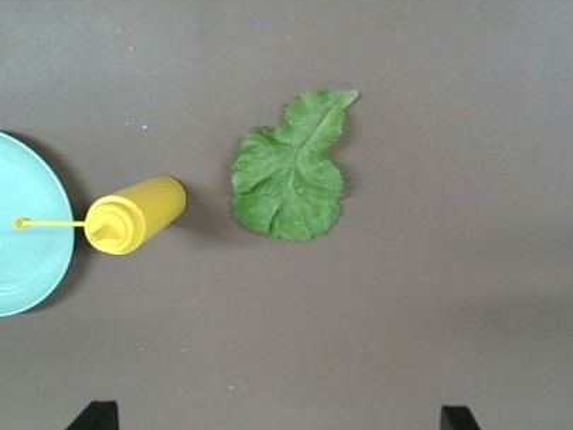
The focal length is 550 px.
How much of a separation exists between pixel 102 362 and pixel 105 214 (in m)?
0.260

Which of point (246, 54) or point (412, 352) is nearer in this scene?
point (246, 54)

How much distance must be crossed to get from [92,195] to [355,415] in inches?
14.54

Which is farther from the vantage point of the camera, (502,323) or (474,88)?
(502,323)

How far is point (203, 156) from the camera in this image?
1.849 ft

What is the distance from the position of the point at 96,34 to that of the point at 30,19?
0.221 feet

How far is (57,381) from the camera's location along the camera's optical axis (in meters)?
0.625

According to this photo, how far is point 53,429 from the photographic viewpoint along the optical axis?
638mm

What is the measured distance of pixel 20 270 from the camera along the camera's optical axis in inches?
23.41

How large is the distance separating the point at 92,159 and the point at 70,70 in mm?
90

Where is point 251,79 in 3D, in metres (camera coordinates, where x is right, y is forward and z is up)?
(-0.034, 0.545, 0.133)

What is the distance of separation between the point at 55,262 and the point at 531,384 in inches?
20.57

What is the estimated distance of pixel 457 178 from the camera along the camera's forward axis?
0.545 m

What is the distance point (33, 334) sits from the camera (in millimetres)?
617

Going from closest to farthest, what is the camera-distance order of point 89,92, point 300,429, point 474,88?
point 474,88
point 89,92
point 300,429

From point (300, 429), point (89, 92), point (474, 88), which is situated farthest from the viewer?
point (300, 429)

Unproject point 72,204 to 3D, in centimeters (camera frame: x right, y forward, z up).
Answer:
(-22.2, 58.5, 1.1)

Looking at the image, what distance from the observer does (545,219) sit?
54.4 centimetres

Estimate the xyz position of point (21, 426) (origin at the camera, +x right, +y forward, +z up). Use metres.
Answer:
(-0.302, 0.640, -0.243)

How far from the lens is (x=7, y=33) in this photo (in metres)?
0.557

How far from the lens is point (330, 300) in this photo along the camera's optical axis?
0.580m

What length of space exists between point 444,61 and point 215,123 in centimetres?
23.4

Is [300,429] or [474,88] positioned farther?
[300,429]
